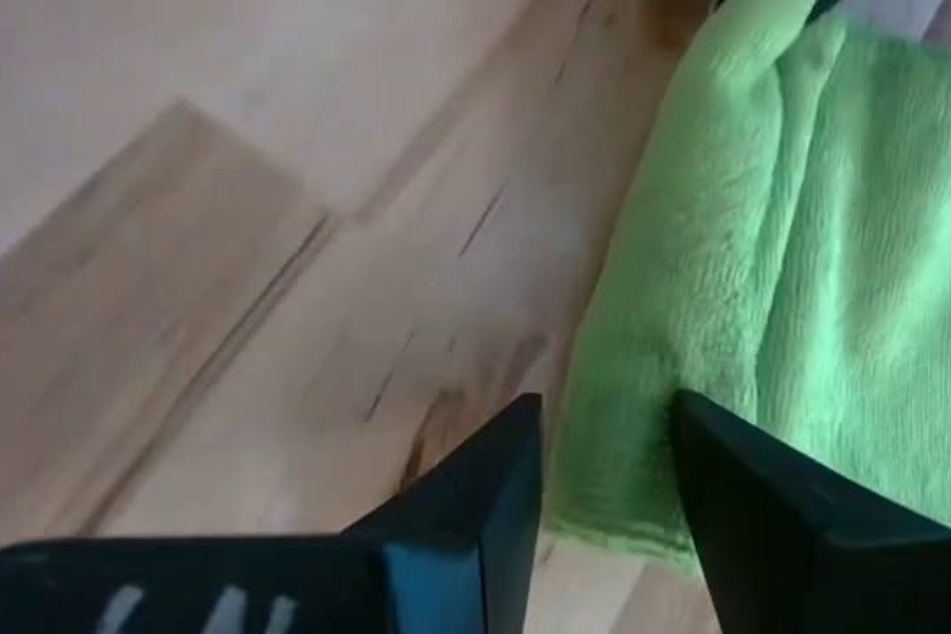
Does aligning the hand with the lime green towel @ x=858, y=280 involve moving right?
Answer: Yes.
distance camera the lime green towel
In millimetres, please. Just the number.
Answer: 142
